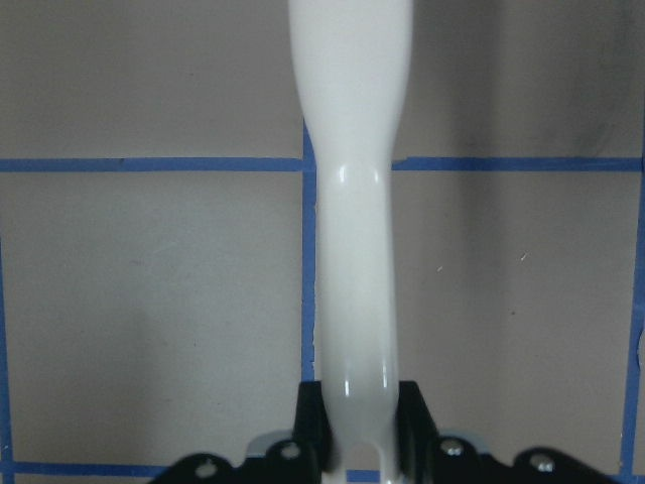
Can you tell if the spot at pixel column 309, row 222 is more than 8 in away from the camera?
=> yep
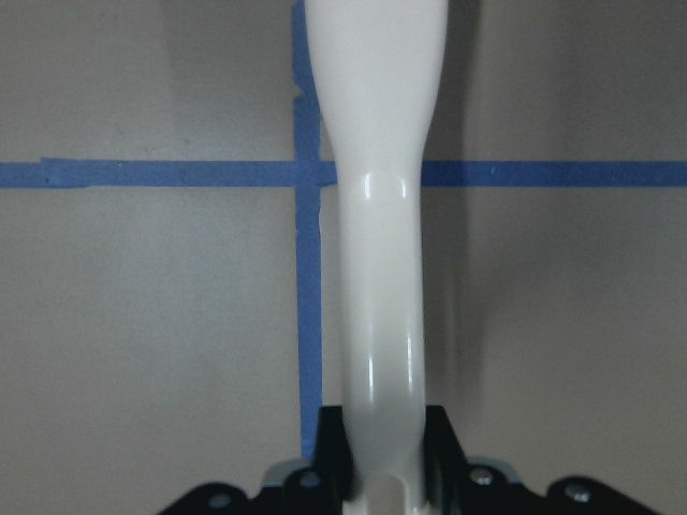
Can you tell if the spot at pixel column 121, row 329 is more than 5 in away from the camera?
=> yep
